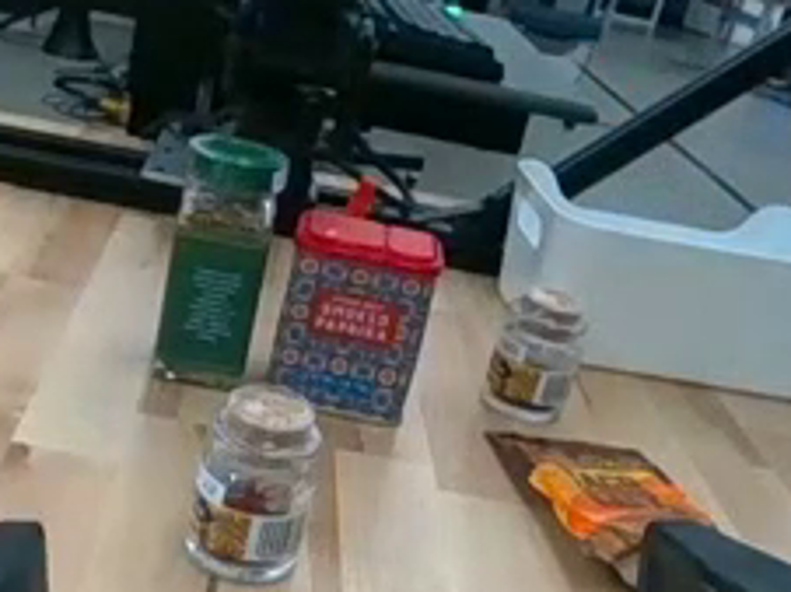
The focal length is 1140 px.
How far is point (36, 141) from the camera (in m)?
0.787
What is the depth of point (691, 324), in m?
0.627
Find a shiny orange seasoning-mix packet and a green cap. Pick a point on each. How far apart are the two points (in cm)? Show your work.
Shiny orange seasoning-mix packet: pixel (603, 492), depth ≈ 47.6 cm
Green cap: pixel (239, 166), depth ≈ 48.8 cm
Offset in the image plane ≈ 20.6 cm
Depth offset = 48.8 − 47.6 = 1.2 cm
Distance = √(offset in the image plane² + depth offset²) = √(20.6² + 1.2²) = 20.6 cm
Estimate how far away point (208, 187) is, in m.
0.492
